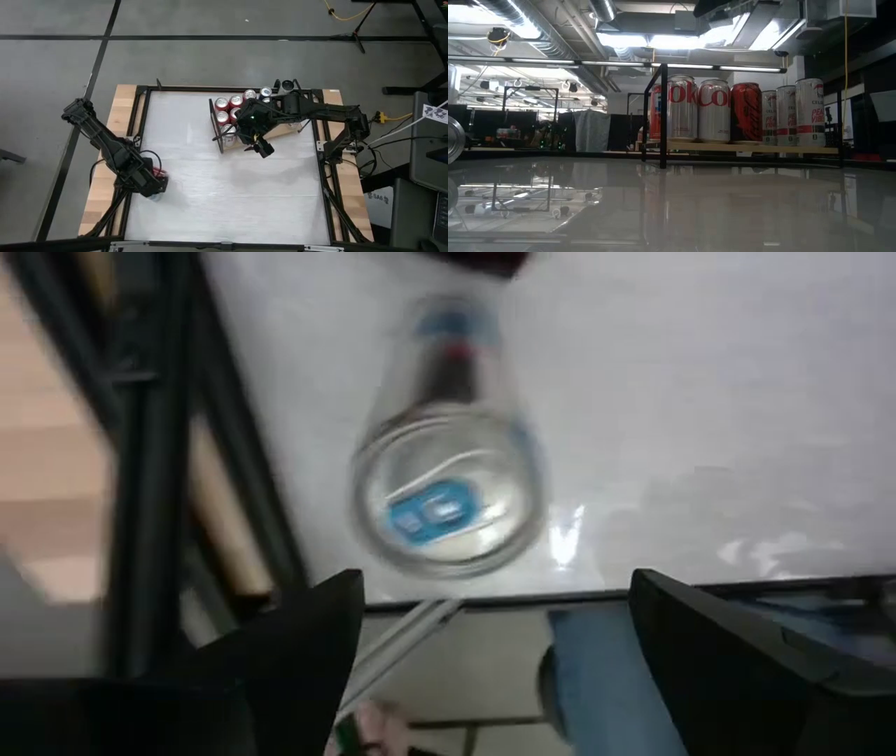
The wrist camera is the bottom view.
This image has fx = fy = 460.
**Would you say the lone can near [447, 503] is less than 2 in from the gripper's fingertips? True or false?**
True

